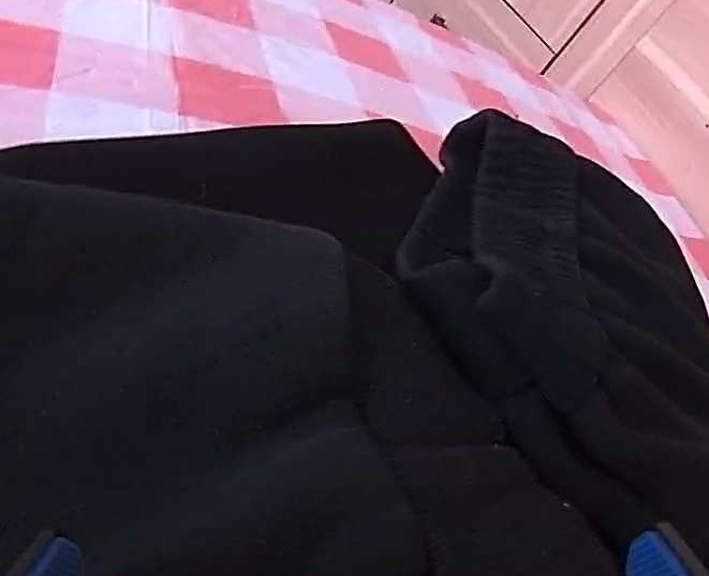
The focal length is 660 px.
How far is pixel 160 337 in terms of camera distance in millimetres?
153

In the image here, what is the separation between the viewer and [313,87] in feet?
1.18

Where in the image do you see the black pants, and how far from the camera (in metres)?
(104, 396), 0.141 metres

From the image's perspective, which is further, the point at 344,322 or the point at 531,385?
the point at 531,385

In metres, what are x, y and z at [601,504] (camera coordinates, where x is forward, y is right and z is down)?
(0.185, 0.076, 0.065)

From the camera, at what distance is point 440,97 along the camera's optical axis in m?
0.45

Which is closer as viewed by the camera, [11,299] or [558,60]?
[11,299]

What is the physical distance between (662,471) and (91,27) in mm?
314

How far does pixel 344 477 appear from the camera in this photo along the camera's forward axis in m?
0.15

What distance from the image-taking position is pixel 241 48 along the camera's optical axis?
0.35 metres

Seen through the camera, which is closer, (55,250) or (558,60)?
(55,250)

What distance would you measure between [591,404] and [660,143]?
1.802 ft

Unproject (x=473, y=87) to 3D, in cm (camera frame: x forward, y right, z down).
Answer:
(49.8, 9.3, -15.9)

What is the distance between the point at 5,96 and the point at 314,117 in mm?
159

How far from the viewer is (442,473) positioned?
0.16 meters

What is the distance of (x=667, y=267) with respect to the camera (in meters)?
0.30

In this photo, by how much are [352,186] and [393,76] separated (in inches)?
7.97

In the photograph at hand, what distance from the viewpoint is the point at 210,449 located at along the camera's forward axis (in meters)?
0.14
